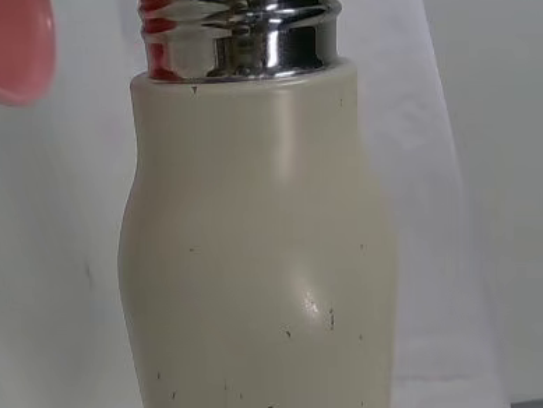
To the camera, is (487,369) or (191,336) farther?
(487,369)

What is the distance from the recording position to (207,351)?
4.58 inches

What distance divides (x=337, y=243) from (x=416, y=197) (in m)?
0.463

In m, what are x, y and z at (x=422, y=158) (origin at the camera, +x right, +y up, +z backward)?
(0.151, 0.044, -0.565)

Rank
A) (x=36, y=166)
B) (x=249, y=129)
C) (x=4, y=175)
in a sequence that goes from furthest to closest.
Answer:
(x=36, y=166) → (x=4, y=175) → (x=249, y=129)

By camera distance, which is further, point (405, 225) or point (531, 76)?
point (531, 76)

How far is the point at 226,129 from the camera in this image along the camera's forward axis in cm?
10.5

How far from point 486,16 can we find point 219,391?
0.697m

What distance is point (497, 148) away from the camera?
70.2 centimetres

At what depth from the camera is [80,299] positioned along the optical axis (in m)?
0.317

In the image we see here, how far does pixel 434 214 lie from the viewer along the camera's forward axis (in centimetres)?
55.3

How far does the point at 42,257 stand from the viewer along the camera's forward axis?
0.926ft

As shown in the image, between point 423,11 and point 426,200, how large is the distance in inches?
7.81

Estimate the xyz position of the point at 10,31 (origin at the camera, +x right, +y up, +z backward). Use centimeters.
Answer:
(-6.8, 4.5, -14.6)

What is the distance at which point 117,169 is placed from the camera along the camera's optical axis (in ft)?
1.454

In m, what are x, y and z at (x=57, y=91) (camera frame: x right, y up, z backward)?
(-0.137, 0.072, -0.355)

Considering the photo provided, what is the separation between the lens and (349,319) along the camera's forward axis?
0.386 ft

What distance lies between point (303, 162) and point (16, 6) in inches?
3.76

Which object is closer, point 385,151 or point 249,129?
point 249,129

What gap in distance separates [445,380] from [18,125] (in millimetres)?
439

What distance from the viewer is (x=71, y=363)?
11.24 inches

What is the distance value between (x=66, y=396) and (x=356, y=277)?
0.707 feet

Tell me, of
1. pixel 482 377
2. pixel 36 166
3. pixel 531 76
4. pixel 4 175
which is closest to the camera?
pixel 4 175
